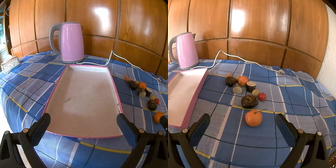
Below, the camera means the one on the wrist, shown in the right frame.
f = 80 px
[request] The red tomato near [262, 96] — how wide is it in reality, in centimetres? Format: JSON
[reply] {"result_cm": 2.5}
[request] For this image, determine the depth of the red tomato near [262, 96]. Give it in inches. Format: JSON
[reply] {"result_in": 9.3}
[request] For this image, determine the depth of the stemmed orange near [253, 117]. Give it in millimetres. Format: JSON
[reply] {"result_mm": 162}
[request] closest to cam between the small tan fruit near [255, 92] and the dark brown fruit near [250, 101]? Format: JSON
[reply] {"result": "dark brown fruit"}
